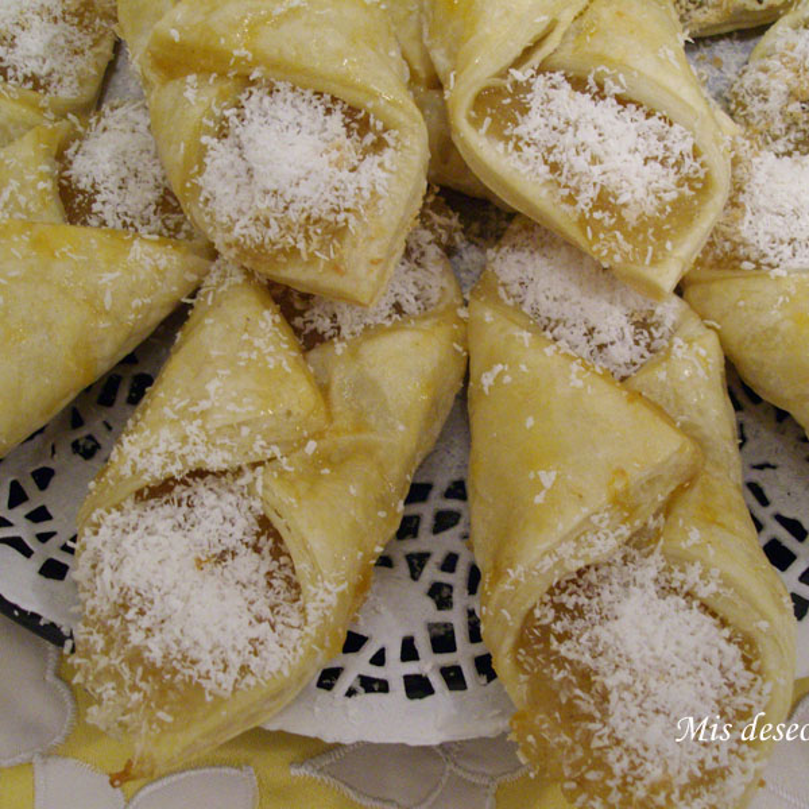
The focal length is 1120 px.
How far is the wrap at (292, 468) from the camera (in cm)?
23.1
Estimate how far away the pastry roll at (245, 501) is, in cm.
23.1
